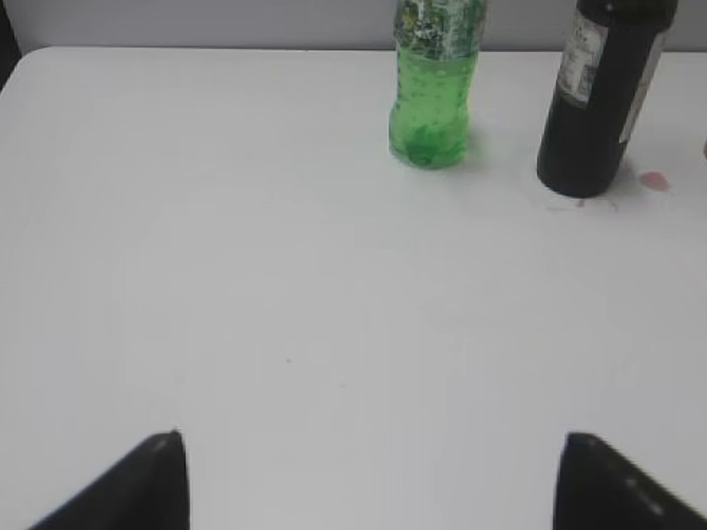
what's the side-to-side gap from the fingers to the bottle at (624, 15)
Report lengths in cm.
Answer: 16 to the right
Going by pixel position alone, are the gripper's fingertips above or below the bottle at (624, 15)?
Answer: below
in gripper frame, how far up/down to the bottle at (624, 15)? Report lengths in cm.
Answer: 8 up
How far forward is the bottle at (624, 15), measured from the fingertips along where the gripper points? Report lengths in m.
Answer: 0.37
